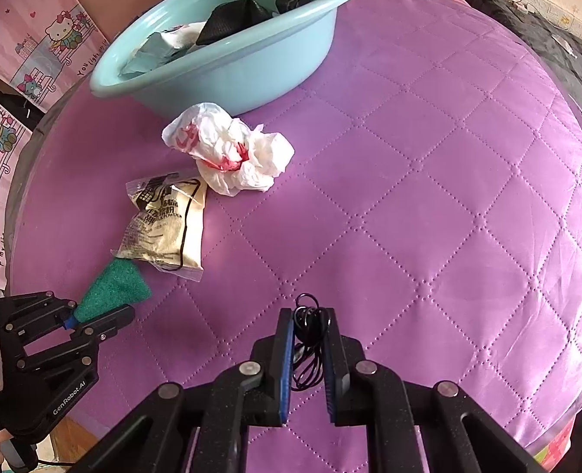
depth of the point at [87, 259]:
21.6 centimetres
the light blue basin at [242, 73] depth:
15.9 centimetres
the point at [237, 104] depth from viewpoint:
19.4 centimetres
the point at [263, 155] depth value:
16.2 centimetres
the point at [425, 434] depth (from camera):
5.7 centimetres
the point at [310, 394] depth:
14.0 centimetres
